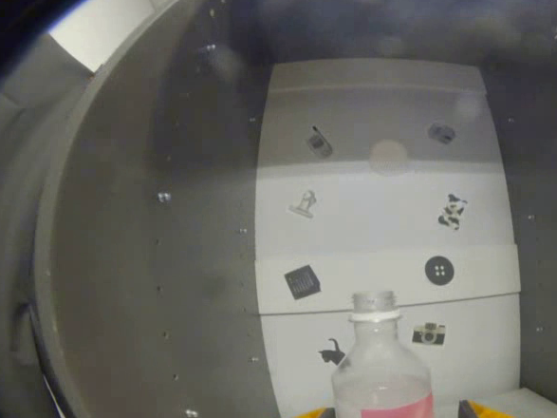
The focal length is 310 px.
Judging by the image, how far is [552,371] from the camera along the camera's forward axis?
0.199 metres

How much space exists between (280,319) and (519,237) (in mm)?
363

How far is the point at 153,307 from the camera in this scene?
0.586 ft

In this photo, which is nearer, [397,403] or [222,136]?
[397,403]

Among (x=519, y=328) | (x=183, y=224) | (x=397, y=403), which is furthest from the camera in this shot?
(x=519, y=328)

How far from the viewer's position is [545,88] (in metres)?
0.242

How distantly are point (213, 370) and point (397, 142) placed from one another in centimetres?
41.1

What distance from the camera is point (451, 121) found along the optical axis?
417mm

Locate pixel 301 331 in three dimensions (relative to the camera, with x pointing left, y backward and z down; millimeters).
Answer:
(-22, -373, 181)

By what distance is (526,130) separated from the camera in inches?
11.79

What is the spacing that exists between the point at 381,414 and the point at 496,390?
1.098 feet

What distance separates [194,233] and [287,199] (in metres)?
0.200

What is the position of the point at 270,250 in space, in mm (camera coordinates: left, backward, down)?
(11, -415, 63)

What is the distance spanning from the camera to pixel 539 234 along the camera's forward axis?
272 mm

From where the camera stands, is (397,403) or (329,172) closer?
(397,403)

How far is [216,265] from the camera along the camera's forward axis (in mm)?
292

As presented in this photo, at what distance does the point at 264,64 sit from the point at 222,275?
1.273ft

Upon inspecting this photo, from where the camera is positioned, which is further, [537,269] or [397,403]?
[537,269]

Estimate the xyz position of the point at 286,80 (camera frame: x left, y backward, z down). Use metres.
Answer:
(0.008, -0.514, -0.263)

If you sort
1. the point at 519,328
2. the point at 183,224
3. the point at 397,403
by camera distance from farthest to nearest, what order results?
the point at 519,328
the point at 183,224
the point at 397,403

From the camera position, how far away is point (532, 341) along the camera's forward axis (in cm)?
25.6

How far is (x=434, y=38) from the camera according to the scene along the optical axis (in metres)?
0.389

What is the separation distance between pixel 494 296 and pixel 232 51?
1.648 feet
